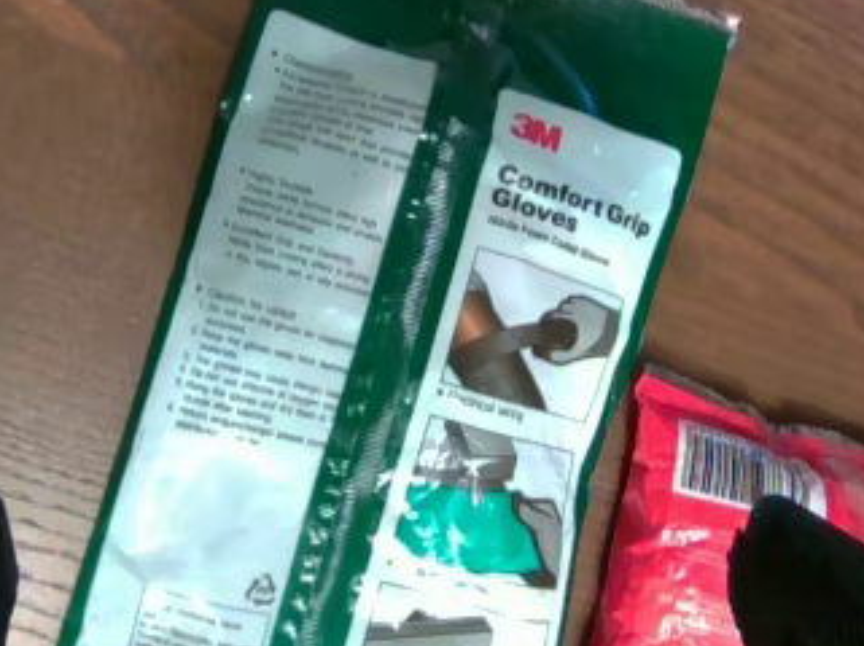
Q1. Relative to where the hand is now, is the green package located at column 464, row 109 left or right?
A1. right

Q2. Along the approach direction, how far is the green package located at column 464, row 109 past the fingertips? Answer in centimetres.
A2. 16.7 cm

